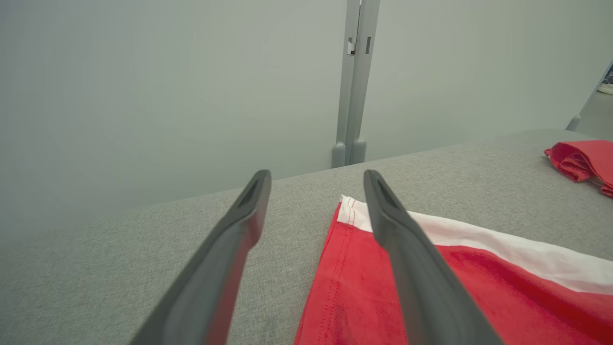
[request] What's the distance from my viewpoint to the spot at (318, 65)? Reply in plain English.
[reply] I'd say 510mm.
[request] What's the distance from my viewpoint to the spot at (542, 89)? Reply in plain English.
[reply] I'd say 787mm.
[request] What's the distance from my viewpoint to the spot at (341, 308)? Reply in plain English.
[reply] I'd say 161mm.
[request] What's the distance from my viewpoint to the spot at (314, 170)? Reply in plain English.
[reply] I'd say 666mm.
[request] What's the distance from my viewpoint to the spot at (533, 167)? Reply in plain English.
[reply] I'd say 338mm.
[request] What's the distance from my viewpoint to the spot at (149, 27)? Reply in plain English.
[reply] I'd say 382mm.
